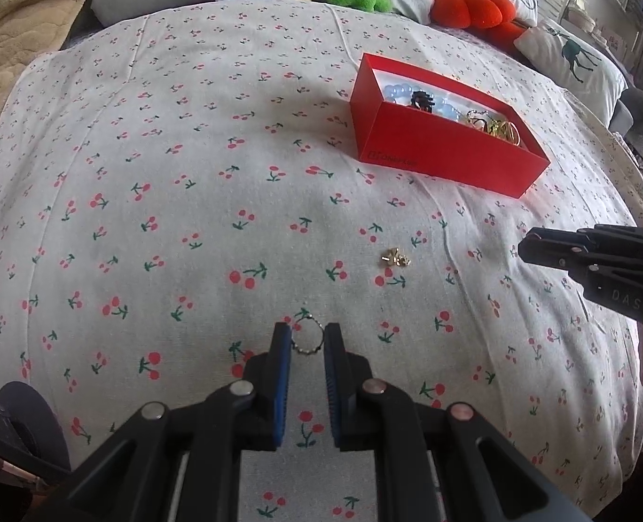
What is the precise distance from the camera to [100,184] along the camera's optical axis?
160mm

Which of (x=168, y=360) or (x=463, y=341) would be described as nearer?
(x=168, y=360)

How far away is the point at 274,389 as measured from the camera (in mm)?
74

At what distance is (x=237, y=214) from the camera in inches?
6.40

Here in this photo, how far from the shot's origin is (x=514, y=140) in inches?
8.85

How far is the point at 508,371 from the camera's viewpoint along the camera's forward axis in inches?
5.40

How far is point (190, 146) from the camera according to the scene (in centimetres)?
18.5

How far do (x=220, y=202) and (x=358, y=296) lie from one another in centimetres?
9.8

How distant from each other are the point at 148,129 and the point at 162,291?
154 mm

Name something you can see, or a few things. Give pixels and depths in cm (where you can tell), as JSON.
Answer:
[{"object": "open red box", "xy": [439, 150], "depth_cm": 19.8}, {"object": "small silver beaded ring", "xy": [308, 336]}]

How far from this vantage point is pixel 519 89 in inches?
15.65

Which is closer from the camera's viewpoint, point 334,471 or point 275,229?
point 334,471

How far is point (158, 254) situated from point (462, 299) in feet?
0.591

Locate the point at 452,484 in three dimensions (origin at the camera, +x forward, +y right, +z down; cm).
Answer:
(4.8, 3.2, 5.3)

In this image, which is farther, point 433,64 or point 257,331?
point 433,64

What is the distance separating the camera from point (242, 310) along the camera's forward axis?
0.137 meters

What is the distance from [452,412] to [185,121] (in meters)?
0.256

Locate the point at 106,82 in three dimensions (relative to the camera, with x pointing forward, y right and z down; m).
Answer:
(0.250, -0.284, -0.241)
